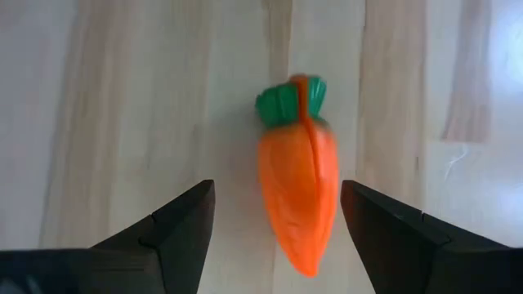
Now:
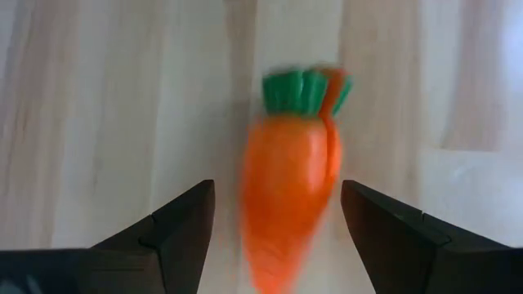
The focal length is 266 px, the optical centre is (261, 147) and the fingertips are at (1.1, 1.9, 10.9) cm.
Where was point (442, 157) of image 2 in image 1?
[443, 148]
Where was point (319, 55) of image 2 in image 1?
[343, 60]
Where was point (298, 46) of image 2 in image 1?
[325, 52]
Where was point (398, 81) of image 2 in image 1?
[407, 83]
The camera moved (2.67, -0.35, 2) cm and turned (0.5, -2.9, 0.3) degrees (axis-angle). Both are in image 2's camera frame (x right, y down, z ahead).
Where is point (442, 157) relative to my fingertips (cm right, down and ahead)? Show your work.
Match in image 1: (443, 148)
Lens distortion: small
Without the rotation = (443, 148) rotated by (-0.5, 2.9, -0.3) degrees = (464, 149)
Disparity in x = 464 − 442 = 22 px
Pixels from centre = 464 − 261 = 203 px
Depth = (focal length × move right − pixels from centre × move ahead) / disparity = (266 × 2.67 − 203 × 2) / 22 = (710.22 − 406) / 22 = 304.22 / 22 = 13.8 cm
Right of the camera = (x − centre x) × depth / focal length = (442 − 261) × 13.8 / 266 = 9.4 cm
Down from the camera = (y − centre y) × depth / focal length = (157 − 147) × 13.8 / 266 = 0.5 cm
From the fingertips = (right, down, depth) − fingertips = (9.4, 0.5, 13.8) − (1.1, 1.9, 10.9) = (8.3, -1.4, 2.9) cm
Would closing now pinch that exact spot? no
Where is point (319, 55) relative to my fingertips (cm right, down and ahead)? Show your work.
Match in image 1: (343, 60)
Lens distortion: small
Without the rotation = (343, 60) rotated by (-0.5, 2.9, -0.3) degrees = (357, 61)
Disparity in x = 357 − 319 = 38 px
Pixels from centre = 357 − 261 = 96 px
Depth = (focal length × move right − pixels from centre × move ahead) / disparity = (266 × 2.67 − 96 × 2) / 38 = (710.22 − 192) / 38 = 518.22 / 38 = 13.6 cm
Right of the camera = (x − centre x) × depth / focal length = (319 − 261) × 13.6 / 266 = 3.0 cm
Down from the camera = (y − centre y) × depth / focal length = (55 − 147) × 13.6 / 266 = -4.7 cm
From the fingertips = (right, down, depth) − fingertips = (3.0, -4.7, 13.6) − (1.1, 1.9, 10.9) = (1.9, -6.6, 2.7) cm
Would closing now pinch that exact spot? no
